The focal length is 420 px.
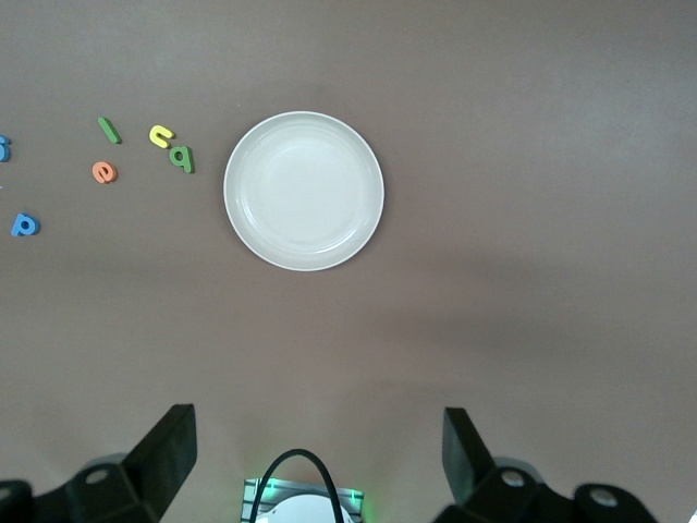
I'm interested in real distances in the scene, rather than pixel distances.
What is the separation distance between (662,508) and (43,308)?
1038 mm

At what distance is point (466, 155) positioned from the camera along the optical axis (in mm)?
541

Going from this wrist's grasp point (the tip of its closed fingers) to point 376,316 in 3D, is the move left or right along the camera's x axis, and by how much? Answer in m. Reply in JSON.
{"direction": "right", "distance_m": 0.046}

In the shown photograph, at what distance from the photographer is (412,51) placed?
50.3cm

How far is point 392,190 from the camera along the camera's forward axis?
55.2 centimetres

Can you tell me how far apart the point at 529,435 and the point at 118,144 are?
732mm

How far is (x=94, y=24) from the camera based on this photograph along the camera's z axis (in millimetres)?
487

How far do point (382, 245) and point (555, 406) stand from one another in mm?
380

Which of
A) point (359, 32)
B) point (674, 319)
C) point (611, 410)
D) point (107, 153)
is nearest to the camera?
point (359, 32)

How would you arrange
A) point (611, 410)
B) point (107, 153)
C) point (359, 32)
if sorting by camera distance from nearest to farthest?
1. point (359, 32)
2. point (107, 153)
3. point (611, 410)

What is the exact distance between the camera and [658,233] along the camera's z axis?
1.888 ft

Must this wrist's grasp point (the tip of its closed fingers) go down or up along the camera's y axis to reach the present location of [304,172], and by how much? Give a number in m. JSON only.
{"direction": "up", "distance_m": 0.175}

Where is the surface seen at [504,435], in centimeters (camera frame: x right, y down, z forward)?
(24.4, 27.4, 66.7)

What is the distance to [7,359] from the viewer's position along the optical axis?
0.61m

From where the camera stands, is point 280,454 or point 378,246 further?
point 280,454

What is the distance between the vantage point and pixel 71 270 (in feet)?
1.89

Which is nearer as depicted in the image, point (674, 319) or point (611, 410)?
point (674, 319)

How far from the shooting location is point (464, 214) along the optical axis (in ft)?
1.85

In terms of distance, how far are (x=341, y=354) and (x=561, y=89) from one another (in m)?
0.46

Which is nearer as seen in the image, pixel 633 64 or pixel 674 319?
pixel 633 64

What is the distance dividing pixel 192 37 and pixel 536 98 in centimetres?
42.4

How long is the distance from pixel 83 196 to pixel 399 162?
0.41 m

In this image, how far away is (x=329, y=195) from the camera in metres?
0.55

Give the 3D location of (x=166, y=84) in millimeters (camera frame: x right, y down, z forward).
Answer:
(-225, -217, 508)

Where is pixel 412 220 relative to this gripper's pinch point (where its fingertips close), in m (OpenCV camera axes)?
(0.092, -0.117, 0.400)

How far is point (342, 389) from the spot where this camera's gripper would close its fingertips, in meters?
0.49

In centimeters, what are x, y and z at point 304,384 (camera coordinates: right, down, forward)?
(-7.0, 18.2, 63.4)
